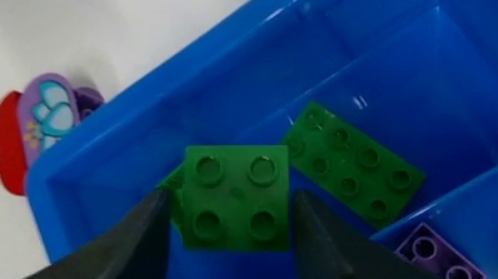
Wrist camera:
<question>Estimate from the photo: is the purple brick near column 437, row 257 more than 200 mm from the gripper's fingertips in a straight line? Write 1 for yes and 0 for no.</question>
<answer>0</answer>
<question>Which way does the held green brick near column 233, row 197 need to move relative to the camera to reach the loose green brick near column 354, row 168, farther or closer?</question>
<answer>farther</answer>
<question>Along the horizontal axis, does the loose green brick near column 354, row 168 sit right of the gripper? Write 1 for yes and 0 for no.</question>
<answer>1</answer>
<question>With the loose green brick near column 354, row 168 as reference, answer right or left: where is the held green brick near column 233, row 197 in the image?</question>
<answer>left</answer>
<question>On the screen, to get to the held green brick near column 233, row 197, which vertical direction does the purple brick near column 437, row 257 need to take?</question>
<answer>up</answer>
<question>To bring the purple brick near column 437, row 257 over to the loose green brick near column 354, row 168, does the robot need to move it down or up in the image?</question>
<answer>up</answer>
